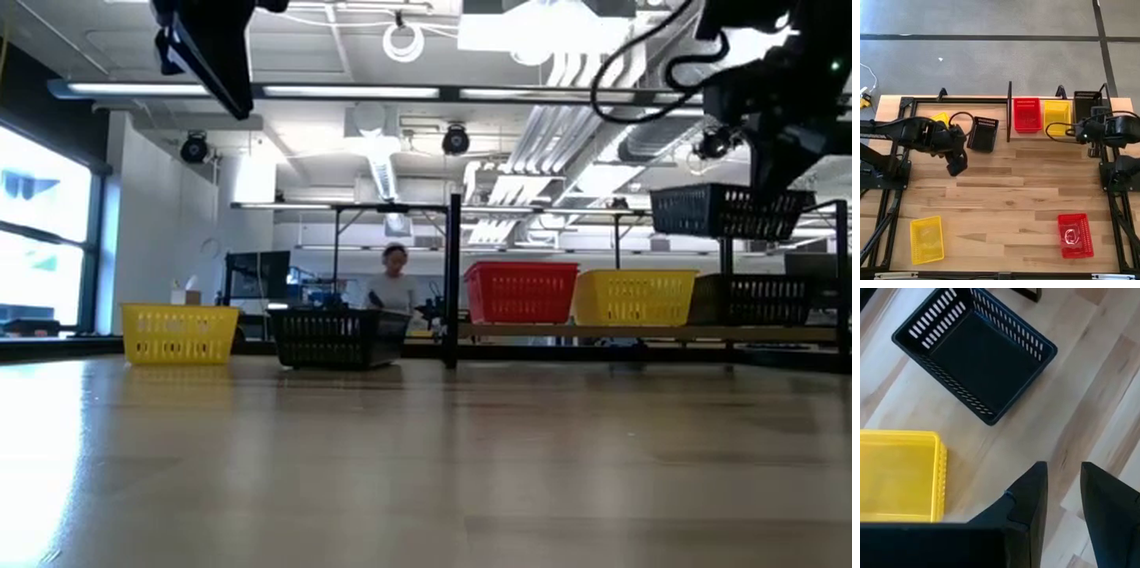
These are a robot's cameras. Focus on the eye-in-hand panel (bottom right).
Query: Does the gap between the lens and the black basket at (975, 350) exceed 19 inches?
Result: nope
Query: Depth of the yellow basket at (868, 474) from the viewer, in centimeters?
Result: roughly 35.1 centimeters
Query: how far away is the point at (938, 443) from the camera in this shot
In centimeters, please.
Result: roughly 27.9 centimeters
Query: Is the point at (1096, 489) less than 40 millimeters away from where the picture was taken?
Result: nope
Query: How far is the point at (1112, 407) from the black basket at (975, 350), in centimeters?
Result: roughly 19.1 centimeters
